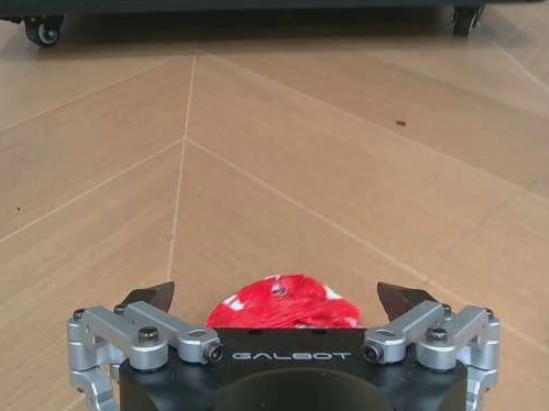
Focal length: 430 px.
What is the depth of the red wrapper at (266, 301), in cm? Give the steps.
Physical size ~ 7.4 cm
Endpoints: (220, 302), (350, 301)
Apparent size = sqrt((350 - 220)**2 + (302 - 301)**2) = 130 px
Depth = focal length * physical size / apparent size = 430 * 7.4 / 130 = 24.5 cm
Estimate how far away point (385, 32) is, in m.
0.606
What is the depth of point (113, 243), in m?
0.314
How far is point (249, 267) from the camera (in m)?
0.299
